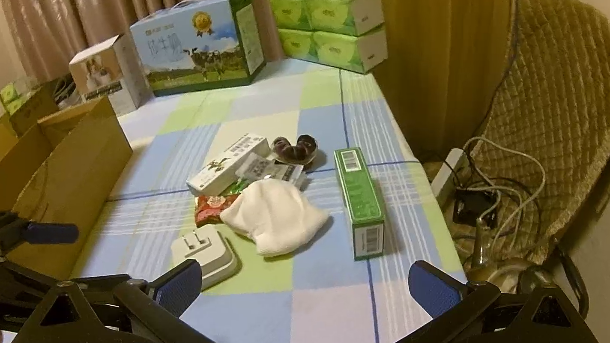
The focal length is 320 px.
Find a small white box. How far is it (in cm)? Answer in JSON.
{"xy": [219, 173], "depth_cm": 41.7}
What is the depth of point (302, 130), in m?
0.511
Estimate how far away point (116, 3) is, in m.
1.253
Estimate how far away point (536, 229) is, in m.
0.617
